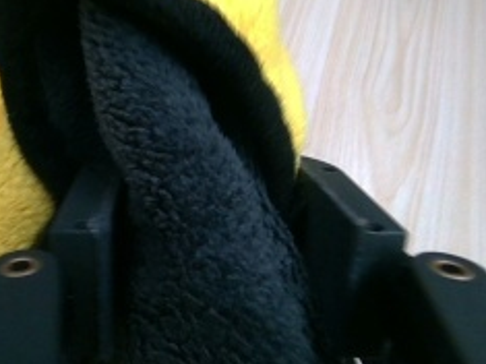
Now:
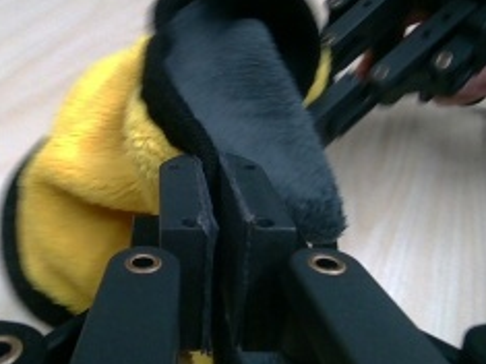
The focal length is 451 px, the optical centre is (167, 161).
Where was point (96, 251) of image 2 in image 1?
hidden
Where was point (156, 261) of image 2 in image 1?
on the gripper
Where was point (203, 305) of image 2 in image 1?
on the gripper
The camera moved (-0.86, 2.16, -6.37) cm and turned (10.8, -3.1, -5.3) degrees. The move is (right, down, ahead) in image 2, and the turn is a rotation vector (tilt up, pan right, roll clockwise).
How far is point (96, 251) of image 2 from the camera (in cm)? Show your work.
Same point in image 1: hidden, so can't triangulate
Depth ≈ 16.1 cm
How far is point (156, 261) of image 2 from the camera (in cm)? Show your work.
Same point in image 1: it moves with the camera, so can't triangulate
Depth ≈ 7.1 cm
